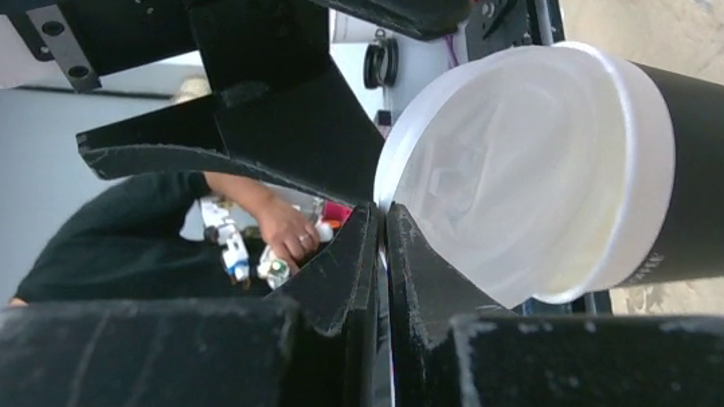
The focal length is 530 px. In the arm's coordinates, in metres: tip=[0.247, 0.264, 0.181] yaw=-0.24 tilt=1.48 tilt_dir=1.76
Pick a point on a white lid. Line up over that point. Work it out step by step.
White lid: pixel (515, 159)
Spot straight below the gripper: (596, 220)
Offset right in the image ≈ -0.004 m
Offset up in the image ≈ 0.019 m
Image right, in the arm's axes = (cos(yaw), sin(yaw)) = (cos(-0.24), sin(-0.24)) = (0.971, -0.238)
Image up, in the arm's axes = (-sin(yaw), cos(yaw)) = (0.238, 0.971)
Move = offset right * image right + offset up * image up = -0.004 * (0.971, -0.238) + 0.019 * (0.238, 0.971) = (0.001, 0.019) m
Target = tip + move = (0.247, 0.264) + (0.001, 0.019) = (0.248, 0.283) m
Distance to move = sqrt(0.001^2 + 0.019^2) = 0.019 m
Lined up to begin with (within 0.02 m)? 0.019 < 0.02, so yes
